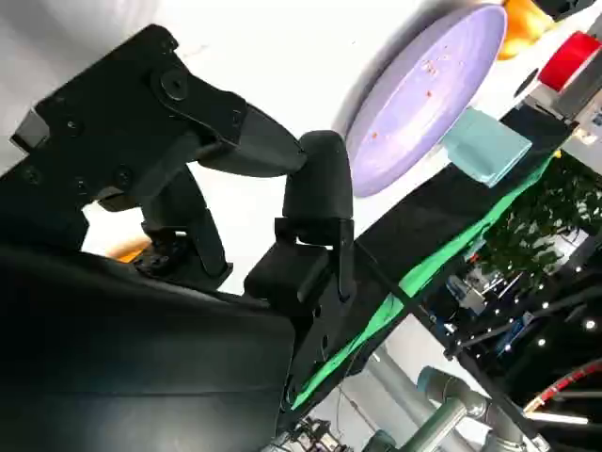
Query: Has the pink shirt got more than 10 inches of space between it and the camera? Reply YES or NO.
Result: No pink shirt visible.
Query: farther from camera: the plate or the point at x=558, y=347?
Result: point at x=558, y=347
